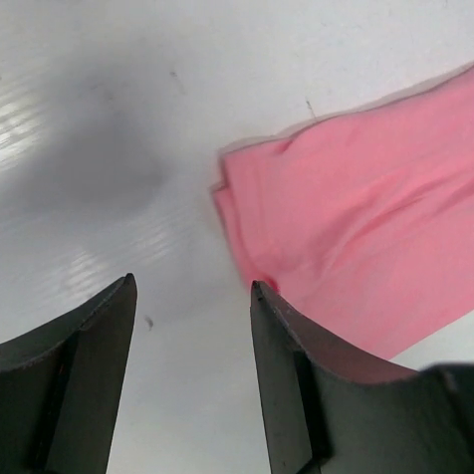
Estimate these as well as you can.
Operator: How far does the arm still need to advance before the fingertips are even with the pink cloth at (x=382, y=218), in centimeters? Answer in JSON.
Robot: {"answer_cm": 11.5}
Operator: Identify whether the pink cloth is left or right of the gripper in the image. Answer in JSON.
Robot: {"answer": "right"}
